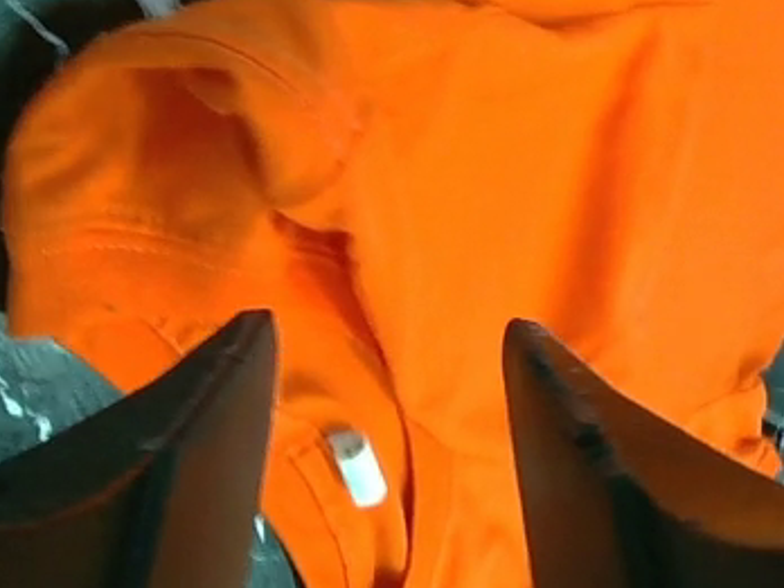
(1) The white label: nearer than 20 cm to the end effector's fingertips? Write 1 for yes and 0 for no.
Solution: 1
